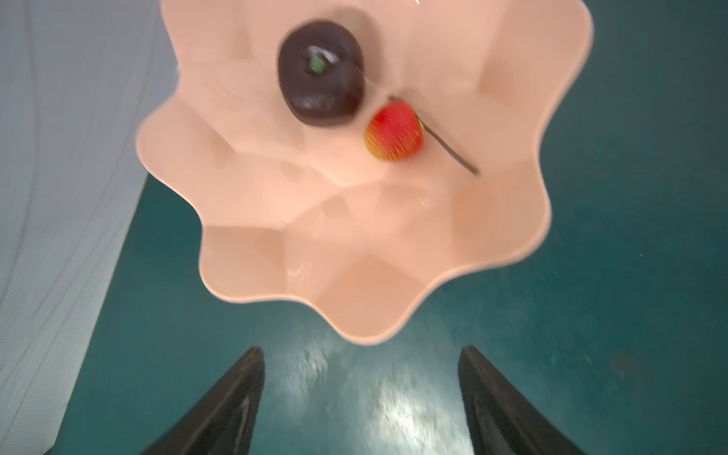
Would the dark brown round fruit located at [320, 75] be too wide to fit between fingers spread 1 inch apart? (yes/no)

Yes.

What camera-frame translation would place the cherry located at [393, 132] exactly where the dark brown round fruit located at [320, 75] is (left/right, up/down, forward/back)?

Left: 1.8 inches, up: 1.1 inches and back: 0.4 inches.

